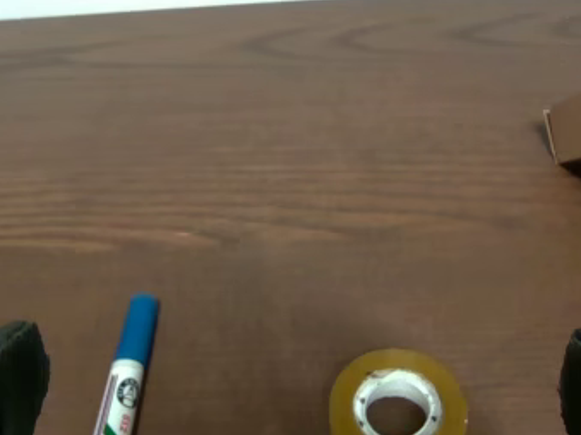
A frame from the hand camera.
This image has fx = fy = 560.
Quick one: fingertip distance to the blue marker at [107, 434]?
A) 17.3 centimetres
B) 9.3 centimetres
A) 17.3 centimetres
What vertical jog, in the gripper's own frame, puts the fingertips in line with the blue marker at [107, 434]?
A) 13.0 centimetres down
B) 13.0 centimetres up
A) 13.0 centimetres down
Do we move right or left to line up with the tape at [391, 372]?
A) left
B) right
B) right
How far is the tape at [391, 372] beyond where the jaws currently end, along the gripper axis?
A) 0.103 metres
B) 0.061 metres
A) 0.103 metres
